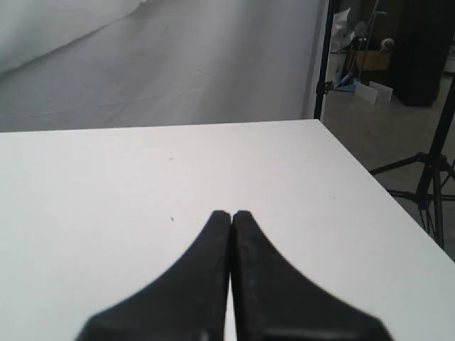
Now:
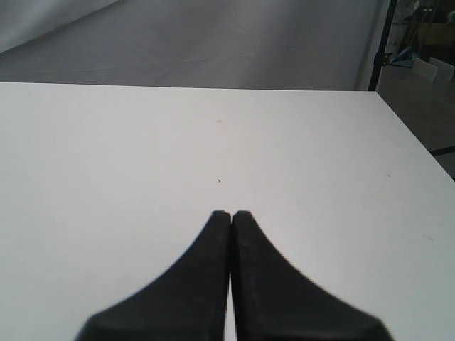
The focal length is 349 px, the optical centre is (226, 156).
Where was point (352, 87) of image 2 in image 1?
[300, 115]
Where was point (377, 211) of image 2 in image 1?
[326, 235]
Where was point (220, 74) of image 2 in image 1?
[173, 111]
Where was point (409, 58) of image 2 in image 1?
[351, 83]
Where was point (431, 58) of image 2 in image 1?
[370, 82]
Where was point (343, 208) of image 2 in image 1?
[294, 235]
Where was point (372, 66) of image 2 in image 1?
[315, 94]
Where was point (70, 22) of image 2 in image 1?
[13, 68]
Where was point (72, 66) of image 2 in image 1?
[17, 112]
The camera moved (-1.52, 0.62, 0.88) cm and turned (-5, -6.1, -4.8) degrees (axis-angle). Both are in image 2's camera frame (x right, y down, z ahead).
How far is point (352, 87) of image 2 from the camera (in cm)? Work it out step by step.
Match in image 1: (300, 115)
Lens distortion: small
With the camera's turn undone = (300, 115) rotated by (5, 6.1, 4.8) degrees = (346, 90)
Parallax in x = 346 - 352 = -6 px, too small to triangulate
Depth ≈ 111.4 cm
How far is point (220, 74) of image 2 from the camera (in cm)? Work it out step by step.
Match in image 1: (173, 111)
Lens distortion: small
With the camera's turn undone = (173, 111) rotated by (5, 6.1, 4.8) degrees = (215, 77)
Parallax in x = 215 - 220 = -5 px, too small to triangulate
Depth ≈ 117.7 cm
